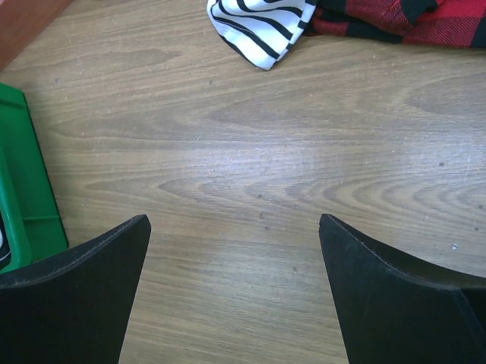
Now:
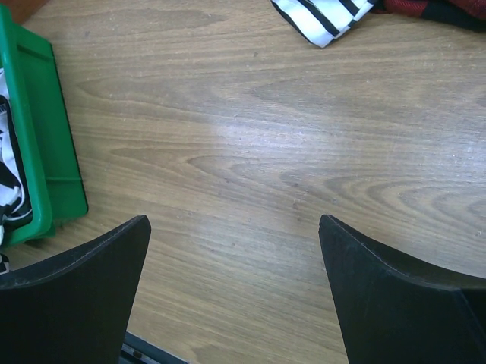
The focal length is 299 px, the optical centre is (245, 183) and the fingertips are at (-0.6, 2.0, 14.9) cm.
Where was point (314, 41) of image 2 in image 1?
[259, 65]
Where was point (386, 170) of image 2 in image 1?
[337, 172]
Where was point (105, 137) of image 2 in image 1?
[81, 174]
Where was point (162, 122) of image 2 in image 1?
[132, 153]
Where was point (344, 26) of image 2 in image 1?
[282, 50]
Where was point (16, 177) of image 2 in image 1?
out of view
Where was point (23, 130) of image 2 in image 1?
out of view
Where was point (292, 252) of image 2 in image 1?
[264, 260]
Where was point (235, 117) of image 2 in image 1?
[198, 140]
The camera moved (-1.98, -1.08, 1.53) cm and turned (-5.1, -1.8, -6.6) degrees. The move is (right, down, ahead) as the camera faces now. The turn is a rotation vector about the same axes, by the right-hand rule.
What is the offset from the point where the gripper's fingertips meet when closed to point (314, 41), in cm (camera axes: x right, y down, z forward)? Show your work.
Same point in image 1: (259, 65)
Lens distortion: small
With the camera's turn undone = (259, 65) rotated by (5.1, 1.8, 6.6) degrees = (285, 36)
Shift in x = 285 - 314 = -29 px
Pixels from centre = 285 - 245 = 40 px
Depth = (focal length * move right - pixels from centre * move ahead) / shift = (299 * (-1.98) - 40 * 1.53) / (-29) = (-592.02 - 61.2) / (-29) = -653.22 / (-29) = 22.5 cm
Right of the camera = (x - centre x) * depth / focal length = (314 - 245) * 22.5 / 299 = 5.2 cm
Down from the camera = (y - centre y) * depth / focal length = (41 - 183) * 22.5 / 299 = -10.7 cm
From the fingertips = (right, down, depth) - fingertips = (5.2, -10.7, 22.5) - (-0.6, 2.0, 14.9) = (5.8, -12.7, 7.6) cm
Is that point where the fingertips would close? no
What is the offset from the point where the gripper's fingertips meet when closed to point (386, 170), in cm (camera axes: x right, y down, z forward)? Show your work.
Same point in image 1: (337, 172)
Lens distortion: small
With the camera's turn undone = (337, 172) rotated by (5.1, 1.8, 6.6) degrees = (350, 156)
Shift in x = 350 - 386 = -36 px
Pixels from centre = 350 - 245 = 105 px
Depth = (focal length * move right - pixels from centre * move ahead) / shift = (299 * (-1.98) - 105 * 1.53) / (-36) = (-592.02 - 160.65) / (-36) = -752.67 / (-36) = 20.9 cm
Right of the camera = (x - centre x) * depth / focal length = (386 - 245) * 20.9 / 299 = 9.9 cm
Down from the camera = (y - centre y) * depth / focal length = (170 - 183) * 20.9 / 299 = -0.9 cm
From the fingertips = (right, down, depth) - fingertips = (9.9, -0.9, 20.9) - (-0.6, 2.0, 14.9) = (10.5, -2.9, 6.0) cm
Is that point where the fingertips would close? no
